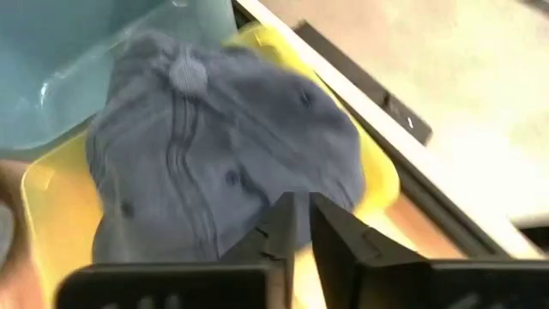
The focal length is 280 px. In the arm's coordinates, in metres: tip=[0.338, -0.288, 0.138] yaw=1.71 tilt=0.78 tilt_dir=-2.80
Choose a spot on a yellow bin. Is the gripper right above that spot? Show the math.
Yellow bin: at (377, 184)
Spot straight below the gripper: (321, 238)
Error right in the picture: about 0.042 m
Error up in the picture: about 0.032 m
Picture right, in the arm's axes = (cos(yaw), sin(yaw)) = (cos(1.71), sin(1.71)) = (-0.139, 0.990)
Picture up, in the arm's axes = (-sin(yaw), cos(yaw)) = (-0.990, -0.139)
Move = error right * picture right + error up * picture up = 0.042 * (-0.139, 0.990) + 0.032 * (-0.990, -0.139) = (-0.038, 0.037) m
New position = tip + move = (0.338, -0.288) + (-0.038, 0.037) = (0.300, -0.251) m
Distance to move = sqrt((-0.038)^2 + 0.037^2) = 0.053 m
Lined up (within 0.02 m)? 0.053 >= 0.02, so no
